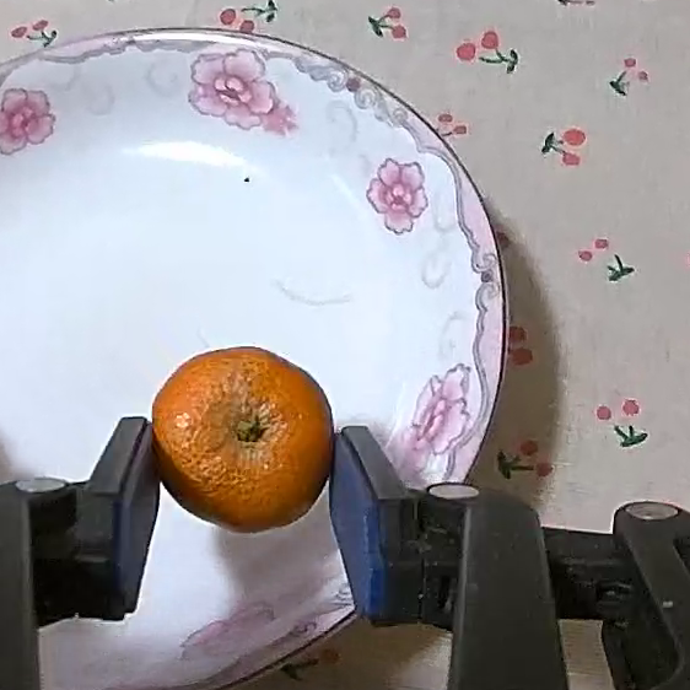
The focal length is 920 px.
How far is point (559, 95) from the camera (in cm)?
26.6
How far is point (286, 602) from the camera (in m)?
0.17
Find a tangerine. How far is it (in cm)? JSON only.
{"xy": [241, 424], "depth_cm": 14.2}
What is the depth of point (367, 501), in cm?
11.1
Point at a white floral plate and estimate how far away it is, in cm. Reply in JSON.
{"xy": [111, 208], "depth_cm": 25.6}
